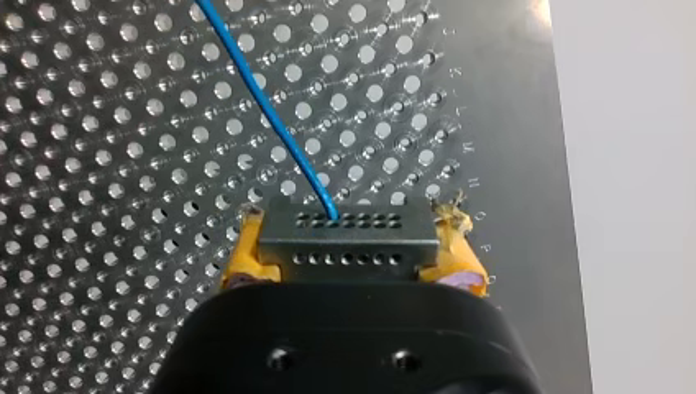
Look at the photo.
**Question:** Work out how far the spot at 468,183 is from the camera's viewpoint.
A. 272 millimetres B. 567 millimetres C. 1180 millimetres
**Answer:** A. 272 millimetres

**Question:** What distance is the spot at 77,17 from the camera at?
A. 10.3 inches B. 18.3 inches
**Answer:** A. 10.3 inches

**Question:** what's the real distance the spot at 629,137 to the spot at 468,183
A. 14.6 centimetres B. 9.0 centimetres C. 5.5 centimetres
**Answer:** B. 9.0 centimetres

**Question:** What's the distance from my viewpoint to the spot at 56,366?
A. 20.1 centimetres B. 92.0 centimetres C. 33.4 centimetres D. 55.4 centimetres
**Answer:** C. 33.4 centimetres

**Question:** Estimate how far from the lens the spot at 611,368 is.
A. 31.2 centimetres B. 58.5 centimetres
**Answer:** A. 31.2 centimetres

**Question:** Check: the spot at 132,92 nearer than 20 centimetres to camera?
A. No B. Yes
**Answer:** A. No

